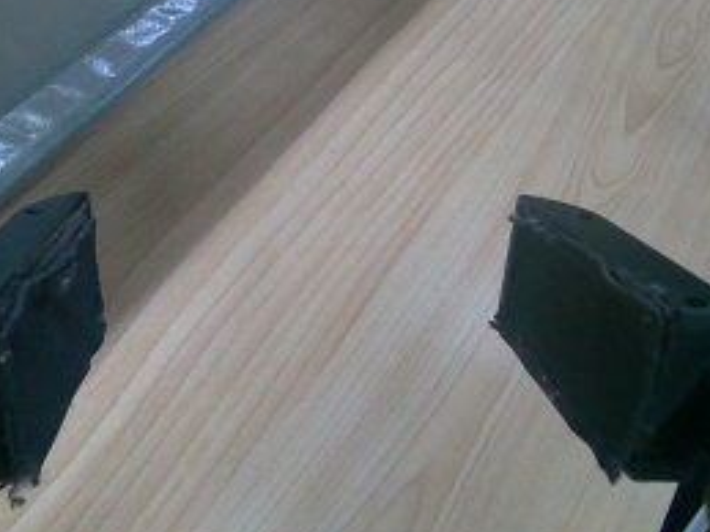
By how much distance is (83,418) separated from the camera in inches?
7.27

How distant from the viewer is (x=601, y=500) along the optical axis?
0.26 meters

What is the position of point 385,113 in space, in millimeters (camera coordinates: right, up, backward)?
(13, 68, -266)

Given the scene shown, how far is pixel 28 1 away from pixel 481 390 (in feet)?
0.77

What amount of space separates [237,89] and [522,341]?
0.570ft

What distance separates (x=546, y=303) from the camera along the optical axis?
0.10m

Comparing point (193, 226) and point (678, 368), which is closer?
point (678, 368)

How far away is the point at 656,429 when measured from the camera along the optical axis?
0.271 ft

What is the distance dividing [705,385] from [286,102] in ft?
0.65

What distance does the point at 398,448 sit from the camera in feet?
0.75

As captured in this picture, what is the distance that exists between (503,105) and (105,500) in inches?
9.54

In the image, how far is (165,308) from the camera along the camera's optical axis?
204 millimetres

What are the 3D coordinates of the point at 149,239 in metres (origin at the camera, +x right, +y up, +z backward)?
(-0.075, 0.009, -0.208)

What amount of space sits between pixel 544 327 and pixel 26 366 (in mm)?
78

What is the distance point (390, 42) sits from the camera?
0.28 metres

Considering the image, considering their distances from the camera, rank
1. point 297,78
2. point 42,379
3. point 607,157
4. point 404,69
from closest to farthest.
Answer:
point 42,379
point 297,78
point 404,69
point 607,157

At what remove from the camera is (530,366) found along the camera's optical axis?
0.348ft

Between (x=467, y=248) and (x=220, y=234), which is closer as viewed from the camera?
(x=220, y=234)

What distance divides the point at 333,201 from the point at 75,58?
0.11 meters

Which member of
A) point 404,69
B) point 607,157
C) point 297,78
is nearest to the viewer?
point 297,78

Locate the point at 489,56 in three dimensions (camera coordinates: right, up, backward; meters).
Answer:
(0.065, 0.104, -0.302)

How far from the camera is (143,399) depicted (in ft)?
0.64

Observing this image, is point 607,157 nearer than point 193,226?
No
